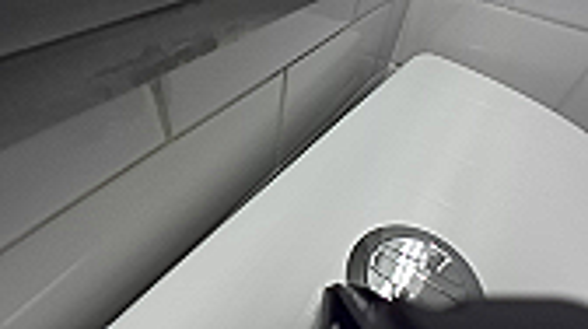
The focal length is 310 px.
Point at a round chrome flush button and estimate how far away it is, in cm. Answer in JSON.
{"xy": [404, 264], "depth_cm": 15.2}
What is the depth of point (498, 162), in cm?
21.1
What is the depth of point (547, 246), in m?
0.167
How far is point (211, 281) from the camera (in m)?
0.144
